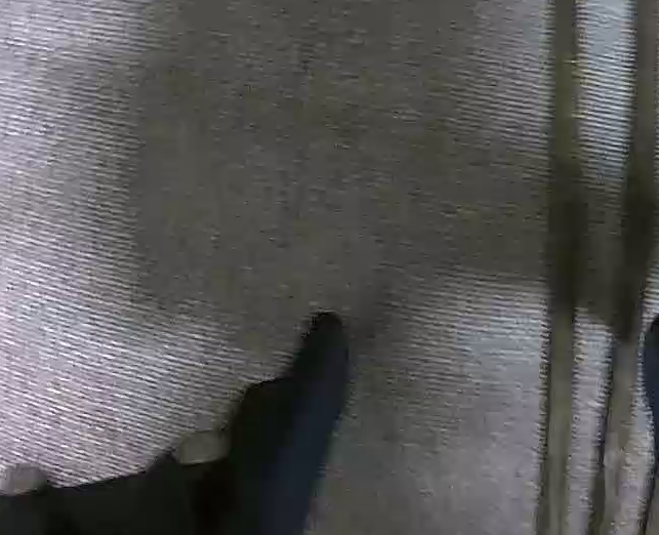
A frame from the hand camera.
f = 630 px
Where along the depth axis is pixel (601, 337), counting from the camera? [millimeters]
~171mm

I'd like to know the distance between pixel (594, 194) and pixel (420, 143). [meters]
~0.052m

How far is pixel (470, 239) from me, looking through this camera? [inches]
~6.8in

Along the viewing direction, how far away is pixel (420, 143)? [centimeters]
~17.0cm

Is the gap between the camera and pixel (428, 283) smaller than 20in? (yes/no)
Yes

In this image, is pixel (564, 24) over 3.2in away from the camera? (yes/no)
Yes

